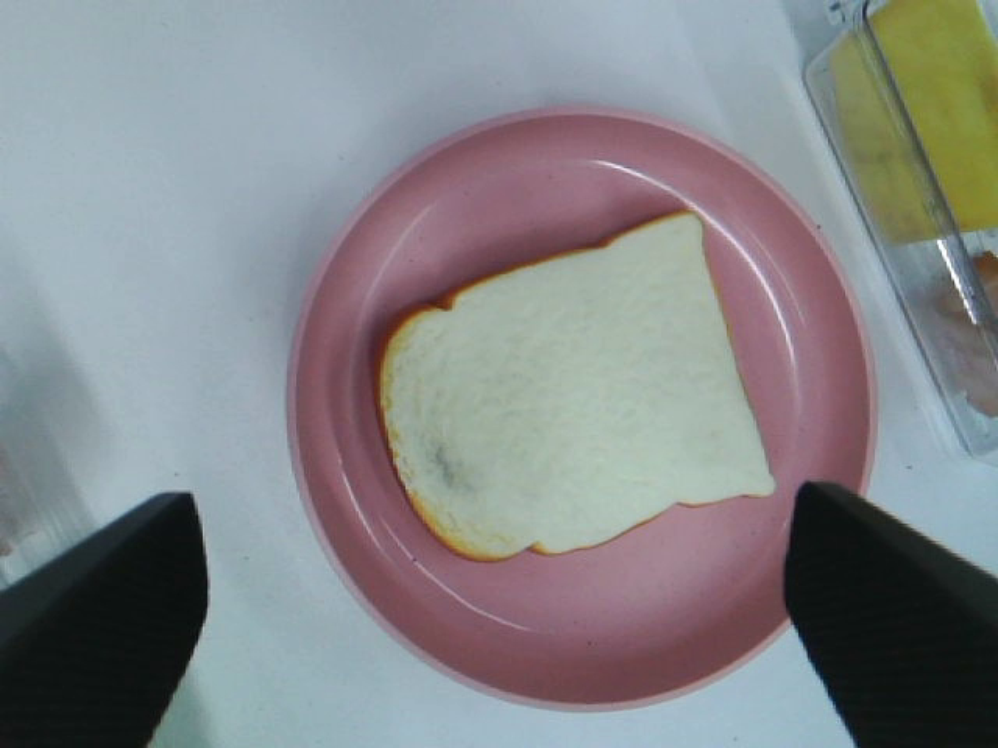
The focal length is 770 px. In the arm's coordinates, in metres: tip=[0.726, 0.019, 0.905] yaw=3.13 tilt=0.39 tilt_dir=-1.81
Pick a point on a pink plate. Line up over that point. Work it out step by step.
Pink plate: at (629, 622)
Where the gripper would land: (447, 435)
Offset right in the image: about 0.071 m
Offset up in the image: about -0.072 m
Image right, in the arm's axes = (cos(yaw), sin(yaw)) = (cos(3.13), sin(3.13)) = (-1.000, 0.012)
Image up, in the arm's axes = (-sin(yaw), cos(yaw)) = (-0.012, -1.000)
Move = offset right * image right + offset up * image up = 0.071 * (-1.000, 0.012) + (-0.072) * (-0.012, -1.000) = (-0.070, 0.073) m
Target = tip + move = (0.726, 0.019) + (-0.070, 0.073) = (0.656, 0.092) m
Length of the move = sqrt((-0.070)^2 + 0.073^2) = 0.101 m
Lined up before the move (within 0.02 m)? 0.101 >= 0.02, so no
